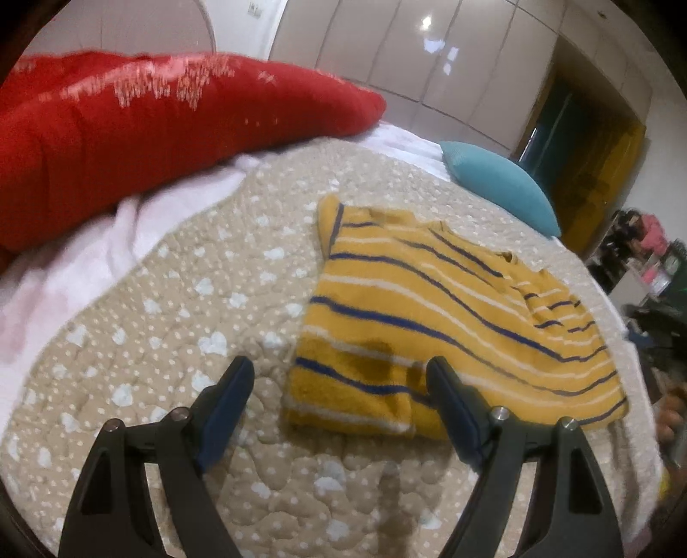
Under 9.1 inches from the camera, the point at (269, 412)? Format: JSON

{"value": true}

Okay, how far behind the point at (296, 511) does the point at (362, 72) sit? Give it in inches. Format: JSON

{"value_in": 56.1}

What's the z-distance of the point at (361, 465) from the camera? Give it in inches. Format: JSON

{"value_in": 4.6}

